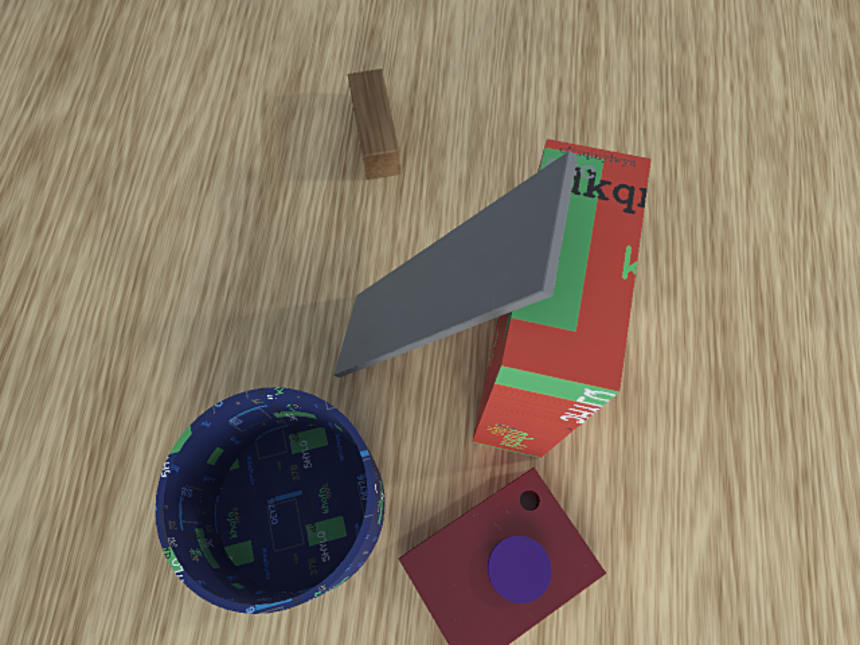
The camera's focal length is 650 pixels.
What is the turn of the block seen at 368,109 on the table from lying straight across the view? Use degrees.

79 degrees

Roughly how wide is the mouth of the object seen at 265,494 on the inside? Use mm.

99 millimeters

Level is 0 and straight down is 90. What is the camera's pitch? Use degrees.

71 degrees

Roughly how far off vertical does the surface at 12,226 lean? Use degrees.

90 degrees

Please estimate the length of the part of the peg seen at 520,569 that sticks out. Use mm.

6 millimeters

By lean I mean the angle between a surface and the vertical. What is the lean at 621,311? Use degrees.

90 degrees

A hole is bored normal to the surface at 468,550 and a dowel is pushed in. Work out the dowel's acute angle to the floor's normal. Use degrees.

0 degrees

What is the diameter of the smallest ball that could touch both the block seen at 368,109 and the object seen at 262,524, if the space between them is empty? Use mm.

178 millimeters

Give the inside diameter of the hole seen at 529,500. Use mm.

12 millimeters

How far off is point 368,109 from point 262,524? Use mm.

285 millimeters

